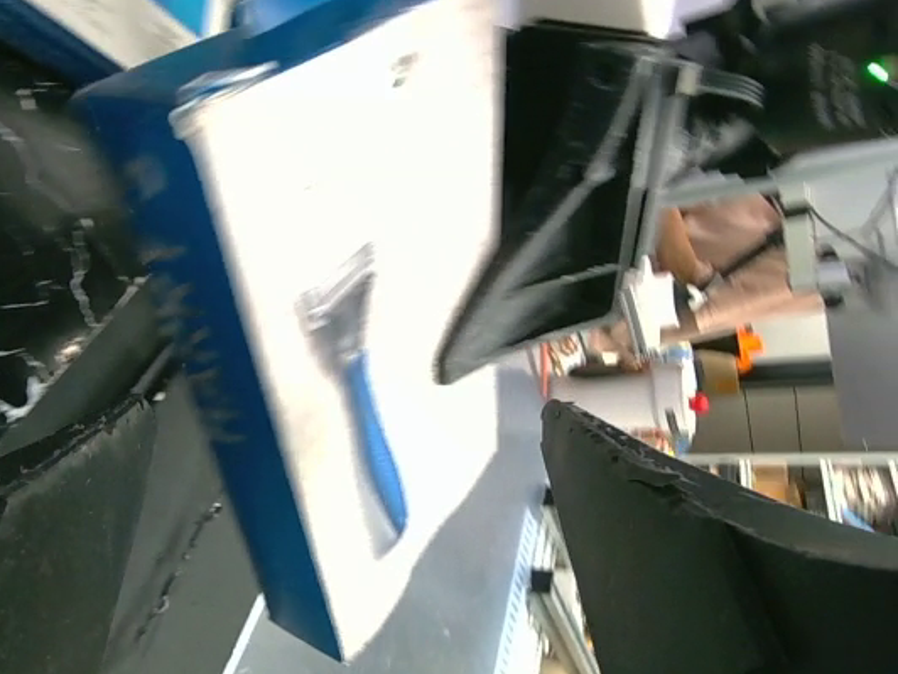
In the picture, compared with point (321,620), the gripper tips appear higher.
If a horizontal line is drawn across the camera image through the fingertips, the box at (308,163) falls above it.
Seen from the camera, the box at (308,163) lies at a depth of 13.5 centimeters.
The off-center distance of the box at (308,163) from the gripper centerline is 0.9 centimeters left.
